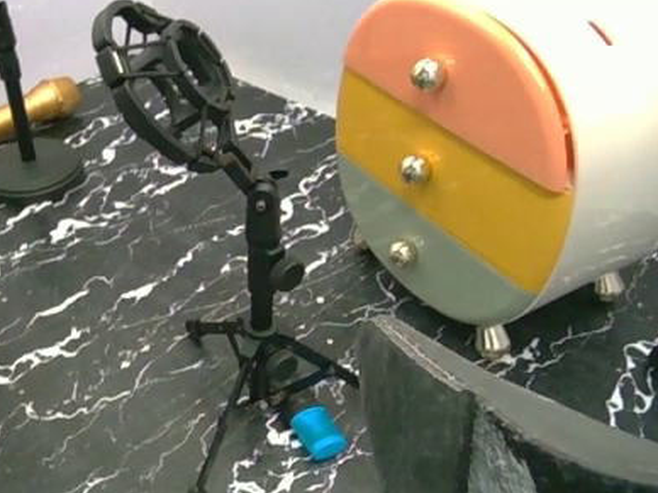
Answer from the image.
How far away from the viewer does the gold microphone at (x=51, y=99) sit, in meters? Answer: Roughly 0.825 m
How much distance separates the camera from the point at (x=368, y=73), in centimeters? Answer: Roughly 56.5 cm
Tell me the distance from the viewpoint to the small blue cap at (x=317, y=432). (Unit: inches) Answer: Roughly 19.8 in
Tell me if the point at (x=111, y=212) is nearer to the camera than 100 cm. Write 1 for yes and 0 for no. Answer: 1
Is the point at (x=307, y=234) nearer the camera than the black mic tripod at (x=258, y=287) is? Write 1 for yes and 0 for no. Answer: 0
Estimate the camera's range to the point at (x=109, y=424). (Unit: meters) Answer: Roughly 0.512 m
